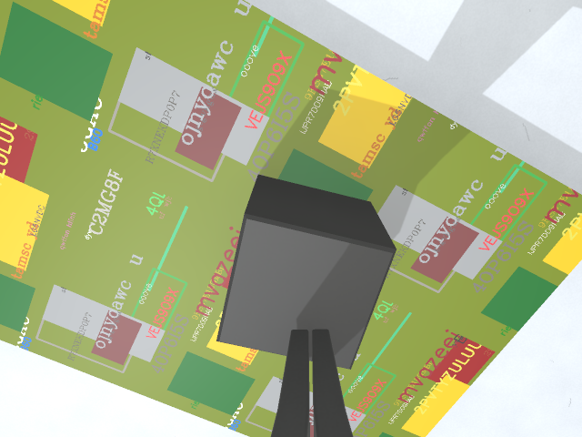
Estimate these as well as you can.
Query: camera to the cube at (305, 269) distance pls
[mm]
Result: 111 millimeters
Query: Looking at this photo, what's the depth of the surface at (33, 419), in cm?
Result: 21.3 centimeters
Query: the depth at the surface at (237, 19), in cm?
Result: 12.8 centimeters
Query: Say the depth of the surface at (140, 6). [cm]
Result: 12.7 centimeters
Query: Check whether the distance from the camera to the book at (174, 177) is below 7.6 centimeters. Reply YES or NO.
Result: NO
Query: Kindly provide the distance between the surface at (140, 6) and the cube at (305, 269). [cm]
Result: 9.8 centimeters
